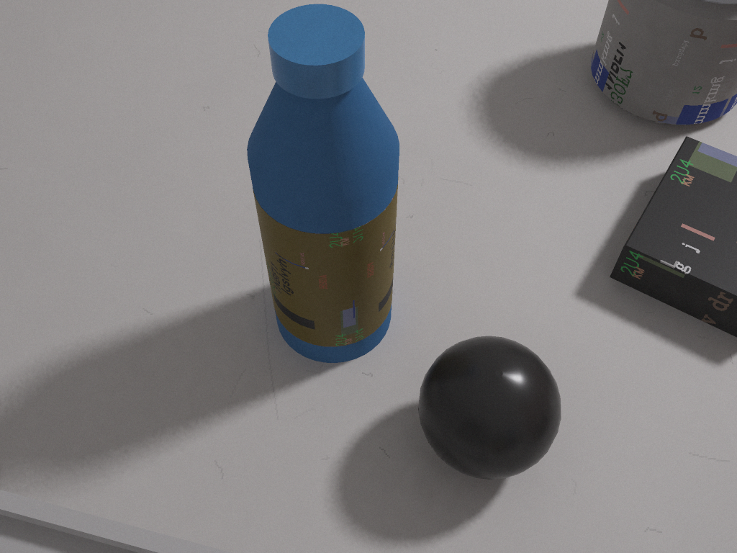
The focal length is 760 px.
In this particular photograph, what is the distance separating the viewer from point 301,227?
0.271 metres

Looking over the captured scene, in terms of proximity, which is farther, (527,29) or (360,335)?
(527,29)

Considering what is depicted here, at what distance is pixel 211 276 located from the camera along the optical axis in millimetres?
378

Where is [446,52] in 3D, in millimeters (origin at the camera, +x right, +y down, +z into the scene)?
(49, -140, 478)

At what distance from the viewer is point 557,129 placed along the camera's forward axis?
0.438 metres

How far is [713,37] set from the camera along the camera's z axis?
38.4 cm

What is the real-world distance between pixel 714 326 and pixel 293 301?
20.1 cm

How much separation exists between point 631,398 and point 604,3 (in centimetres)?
29.3

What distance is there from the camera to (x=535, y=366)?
0.291m

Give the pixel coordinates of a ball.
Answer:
(489,407)

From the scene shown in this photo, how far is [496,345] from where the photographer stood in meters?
0.295

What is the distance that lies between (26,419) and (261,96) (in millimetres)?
226

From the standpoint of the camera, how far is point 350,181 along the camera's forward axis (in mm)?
257

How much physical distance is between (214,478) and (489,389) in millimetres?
123

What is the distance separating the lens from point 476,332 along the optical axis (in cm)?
36.0

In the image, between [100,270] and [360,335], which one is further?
[100,270]

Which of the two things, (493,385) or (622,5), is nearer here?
(493,385)

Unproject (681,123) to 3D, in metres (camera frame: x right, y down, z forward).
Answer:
(0.178, -0.087, 0.432)
